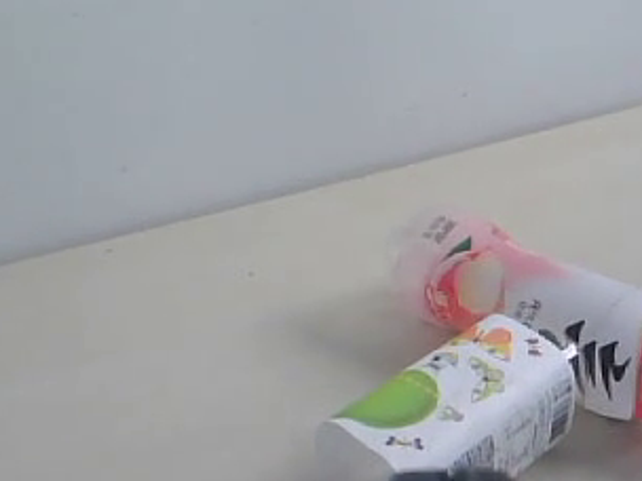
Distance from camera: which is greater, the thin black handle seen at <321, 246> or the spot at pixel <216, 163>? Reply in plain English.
No thin black handle in view, so I can't say.

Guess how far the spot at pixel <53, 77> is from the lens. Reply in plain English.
By my estimate, the spot at pixel <53, 77> is 24.3 inches from the camera.

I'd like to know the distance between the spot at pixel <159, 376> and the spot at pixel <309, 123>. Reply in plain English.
The segment joining the spot at pixel <159, 376> and the spot at pixel <309, 123> has a length of 8.6 inches.

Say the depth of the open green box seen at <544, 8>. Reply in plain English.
No open green box in view, so I can't say.

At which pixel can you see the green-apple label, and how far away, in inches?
<450, 414>, 17.5 inches

